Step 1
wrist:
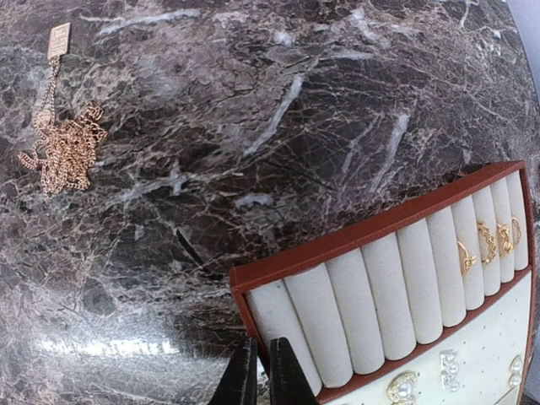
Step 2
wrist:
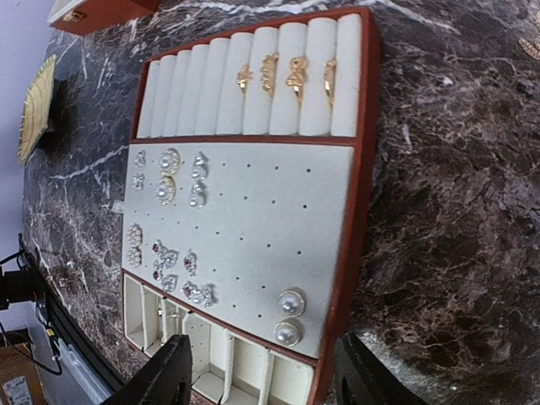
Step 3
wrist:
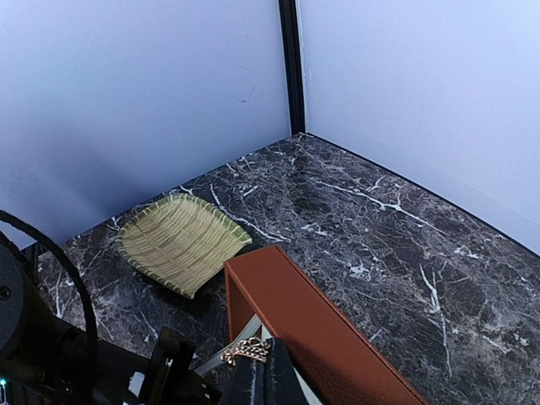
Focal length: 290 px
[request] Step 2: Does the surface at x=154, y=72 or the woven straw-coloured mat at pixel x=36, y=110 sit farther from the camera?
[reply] The woven straw-coloured mat at pixel x=36, y=110 is more distant.
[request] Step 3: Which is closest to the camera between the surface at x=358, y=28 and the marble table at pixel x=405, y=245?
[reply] The marble table at pixel x=405, y=245 is closest.
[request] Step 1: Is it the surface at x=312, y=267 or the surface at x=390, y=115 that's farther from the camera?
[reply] The surface at x=390, y=115 is more distant.
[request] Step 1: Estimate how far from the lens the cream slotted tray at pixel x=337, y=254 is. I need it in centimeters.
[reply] Roughly 9.7 centimetres from the viewpoint.
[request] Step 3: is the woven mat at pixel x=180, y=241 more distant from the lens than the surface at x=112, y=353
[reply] Yes
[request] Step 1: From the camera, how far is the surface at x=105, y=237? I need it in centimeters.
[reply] Depth: 10.7 centimetres.
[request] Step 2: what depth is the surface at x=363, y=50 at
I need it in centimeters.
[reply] About 10.0 centimetres from the camera.
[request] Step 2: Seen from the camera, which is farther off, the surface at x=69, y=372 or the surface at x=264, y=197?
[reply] The farther one is the surface at x=69, y=372.
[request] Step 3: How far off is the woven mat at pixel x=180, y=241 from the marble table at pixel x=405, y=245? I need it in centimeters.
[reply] Somewhere around 35.6 centimetres.
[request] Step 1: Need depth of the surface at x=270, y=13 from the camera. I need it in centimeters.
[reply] I'd say 11.2 centimetres.
